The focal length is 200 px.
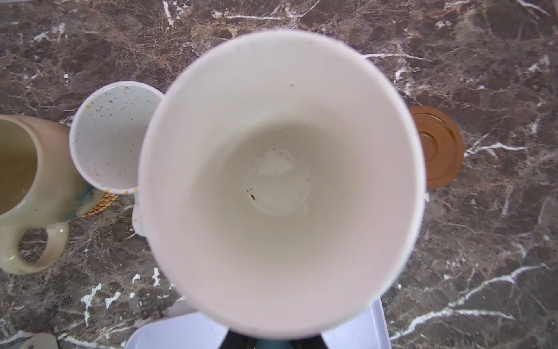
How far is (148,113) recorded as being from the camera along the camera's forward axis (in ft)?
0.69

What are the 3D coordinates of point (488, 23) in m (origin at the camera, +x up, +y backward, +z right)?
(0.224, -0.310, 0.344)

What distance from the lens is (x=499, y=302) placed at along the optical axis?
259 mm

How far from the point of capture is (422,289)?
25.7cm

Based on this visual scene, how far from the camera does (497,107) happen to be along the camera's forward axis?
0.962ft

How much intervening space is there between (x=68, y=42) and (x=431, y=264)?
1.899 feet

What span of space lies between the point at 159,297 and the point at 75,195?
143mm

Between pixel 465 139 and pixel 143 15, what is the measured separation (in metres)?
0.50

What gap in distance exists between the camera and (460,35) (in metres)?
0.30

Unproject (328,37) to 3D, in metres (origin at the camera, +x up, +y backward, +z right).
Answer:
(0.193, -0.294, 0.086)

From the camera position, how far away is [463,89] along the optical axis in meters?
0.29

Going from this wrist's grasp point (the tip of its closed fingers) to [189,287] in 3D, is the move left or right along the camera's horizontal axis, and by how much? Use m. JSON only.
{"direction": "left", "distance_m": 0.022}

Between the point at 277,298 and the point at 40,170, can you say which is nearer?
the point at 277,298

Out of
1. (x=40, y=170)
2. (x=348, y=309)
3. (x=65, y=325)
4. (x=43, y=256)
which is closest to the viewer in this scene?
(x=348, y=309)

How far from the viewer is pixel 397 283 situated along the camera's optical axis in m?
0.26

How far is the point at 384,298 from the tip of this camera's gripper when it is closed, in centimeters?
23.8

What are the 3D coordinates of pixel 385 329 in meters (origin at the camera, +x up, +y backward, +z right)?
(-0.175, -0.235, 0.137)

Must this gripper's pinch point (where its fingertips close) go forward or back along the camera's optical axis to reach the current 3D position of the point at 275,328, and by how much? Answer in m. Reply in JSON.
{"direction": "back", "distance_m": 0.040}

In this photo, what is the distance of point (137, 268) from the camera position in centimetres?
24.4

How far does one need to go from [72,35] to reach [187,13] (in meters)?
0.16

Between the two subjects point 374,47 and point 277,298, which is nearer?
point 277,298

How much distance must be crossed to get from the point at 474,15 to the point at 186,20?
0.45m

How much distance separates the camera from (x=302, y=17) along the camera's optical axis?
0.30 metres

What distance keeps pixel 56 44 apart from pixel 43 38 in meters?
0.02

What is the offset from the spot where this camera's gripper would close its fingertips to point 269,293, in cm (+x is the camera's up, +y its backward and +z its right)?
(1.3, 2.8, 0.0)

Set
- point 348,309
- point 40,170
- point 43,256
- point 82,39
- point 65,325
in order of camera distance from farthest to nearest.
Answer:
1. point 82,39
2. point 65,325
3. point 43,256
4. point 40,170
5. point 348,309

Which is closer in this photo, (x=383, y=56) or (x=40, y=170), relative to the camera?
(x=40, y=170)
